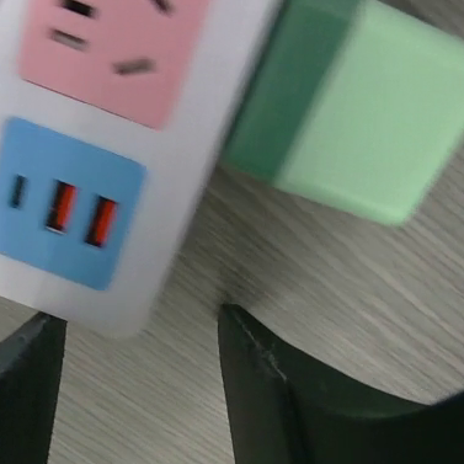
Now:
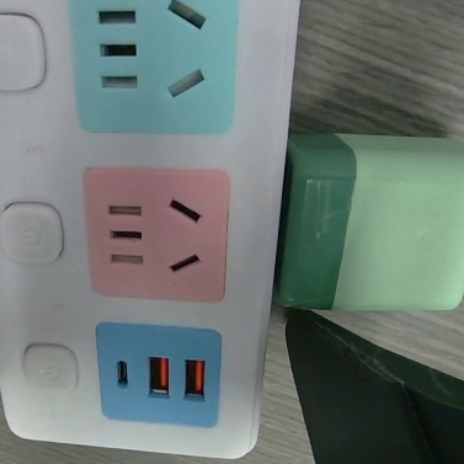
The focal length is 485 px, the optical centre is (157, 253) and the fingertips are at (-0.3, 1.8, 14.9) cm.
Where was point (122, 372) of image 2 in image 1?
[17, 191]
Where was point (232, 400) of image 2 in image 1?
[134, 263]
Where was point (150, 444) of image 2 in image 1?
[24, 294]
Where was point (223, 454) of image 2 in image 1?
[106, 329]
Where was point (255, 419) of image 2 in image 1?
[156, 293]
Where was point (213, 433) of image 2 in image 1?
[101, 298]
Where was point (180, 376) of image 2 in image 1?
[84, 214]
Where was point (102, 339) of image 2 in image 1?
[7, 139]
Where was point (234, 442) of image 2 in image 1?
[123, 315]
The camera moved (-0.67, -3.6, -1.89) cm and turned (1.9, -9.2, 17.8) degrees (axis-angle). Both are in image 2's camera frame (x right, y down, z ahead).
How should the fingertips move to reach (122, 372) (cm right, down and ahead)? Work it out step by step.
Match in image 1: (17, 191)
Lens distortion: small
Corrected for the turn = (17, 191) rotated by (-1.9, 9.2, -17.8) degrees = (88, 241)
Shift in y = 241 - 372 = -131 px
Pixels from centre = 241 - 253 = -12 px
Depth = (focal length × move down - pixels from centre × move ahead) / shift = (485 × (-3.6) - (-12) × (-1.89)) / (-131) = (-1746 - 22.68) / (-131) = -1768.68 / (-131) = 13.5 cm
Right of the camera = (x - centre x) × depth / focal length = (122 - 157) × 13.5 / 485 = -1.0 cm
Down from the camera = (y - centre y) × depth / focal length = (372 - 253) × 13.5 / 485 = 3.3 cm
From the fingertips = (right, down, depth) - fingertips = (-1.0, 3.3, 13.5) - (-0.3, 1.8, 14.9) = (-0.7, 1.5, -1.4) cm
Between the fingers? yes
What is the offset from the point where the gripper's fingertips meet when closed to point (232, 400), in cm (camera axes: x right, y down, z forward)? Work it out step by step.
Match in image 1: (134, 263)
Lens distortion: small
Corrected for the turn = (134, 263) rotated by (-1.9, 9.2, -17.8) degrees = (218, 274)
Shift in y = 274 - 400 = -126 px
Pixels from centre = 274 - 253 = 21 px
Depth = (focal length × move down - pixels from centre × move ahead) / shift = (485 × (-3.6) - 21 × (-1.89)) / (-126) = (-1746 - (-39.69)) / (-126) = -1706.31 / (-126) = 13.5 cm
Right of the camera = (x - centre x) × depth / focal length = (232 - 157) × 13.5 / 485 = 2.1 cm
Down from the camera = (y - centre y) × depth / focal length = (400 - 253) × 13.5 / 485 = 4.1 cm
From the fingertips = (right, down, depth) - fingertips = (2.1, 4.1, 13.5) - (-0.3, 1.8, 14.9) = (2.4, 2.3, -1.4) cm
Between the fingers? maybe
